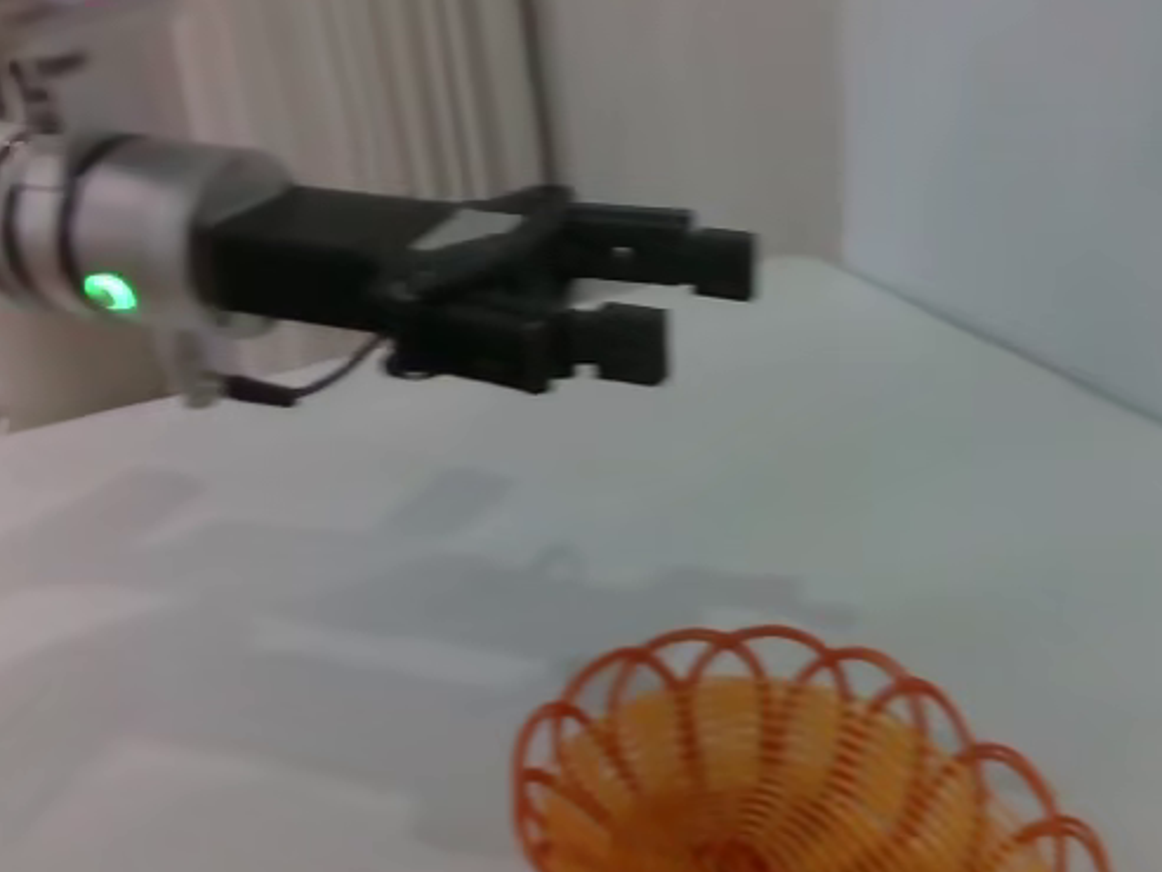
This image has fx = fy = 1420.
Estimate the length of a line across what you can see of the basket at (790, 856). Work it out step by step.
Real span ≈ 14.2 cm
Edges: (524, 844), (1099, 844)
Apparent span = 1099 - 524 = 575 px
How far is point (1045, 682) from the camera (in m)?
0.474
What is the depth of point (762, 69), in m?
1.100
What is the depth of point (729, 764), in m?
0.430
